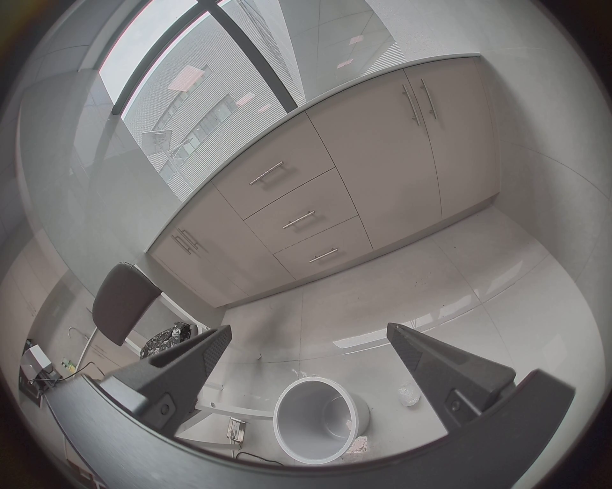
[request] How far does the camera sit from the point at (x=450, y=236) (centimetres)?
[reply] 68.6 centimetres
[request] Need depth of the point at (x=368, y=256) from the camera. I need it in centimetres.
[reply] 86.3 centimetres
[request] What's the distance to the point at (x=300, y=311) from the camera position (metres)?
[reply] 0.893 metres
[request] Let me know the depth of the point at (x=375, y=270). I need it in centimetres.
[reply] 82.5 centimetres
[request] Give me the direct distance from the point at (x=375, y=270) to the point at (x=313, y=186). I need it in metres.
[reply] 0.536 metres
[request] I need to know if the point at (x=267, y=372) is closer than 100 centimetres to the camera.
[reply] Yes
